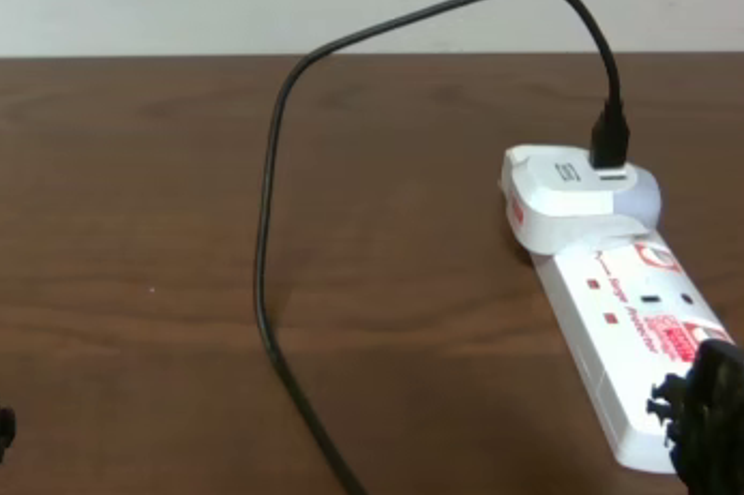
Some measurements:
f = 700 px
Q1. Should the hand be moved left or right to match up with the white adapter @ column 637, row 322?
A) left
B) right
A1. B)

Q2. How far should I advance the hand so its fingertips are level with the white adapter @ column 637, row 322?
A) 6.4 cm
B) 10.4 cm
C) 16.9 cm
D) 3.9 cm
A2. C)

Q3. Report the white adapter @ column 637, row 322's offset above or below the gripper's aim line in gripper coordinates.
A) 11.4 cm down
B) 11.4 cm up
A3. A)

